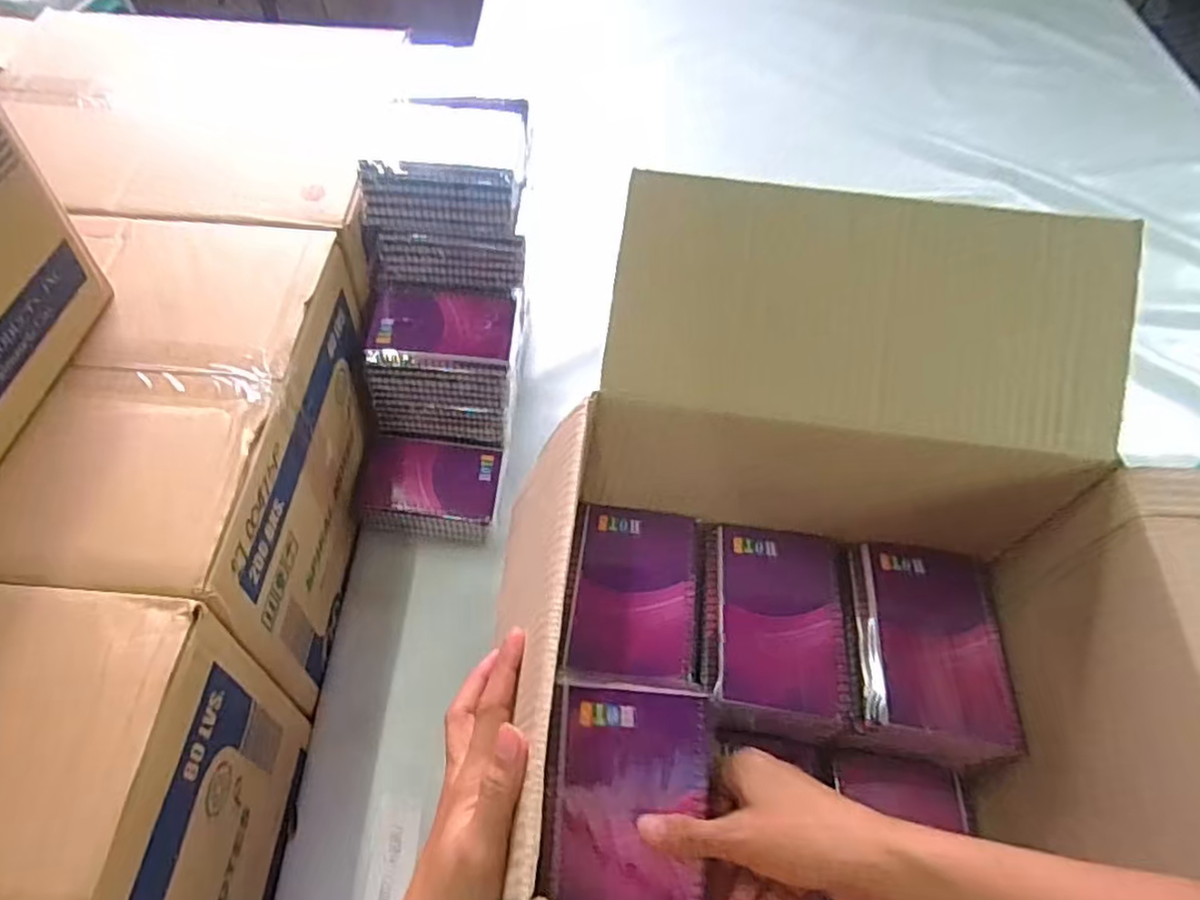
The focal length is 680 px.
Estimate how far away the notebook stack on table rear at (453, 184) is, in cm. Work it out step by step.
Opposite edges: (447, 97), (447, 289)
Actual span ≈ 17.7 cm
Span in the image = 289 - 97 = 192 px
Depth = focal length × actual span / span in the image = 680 × 17.7 / 192 = 62.7 cm
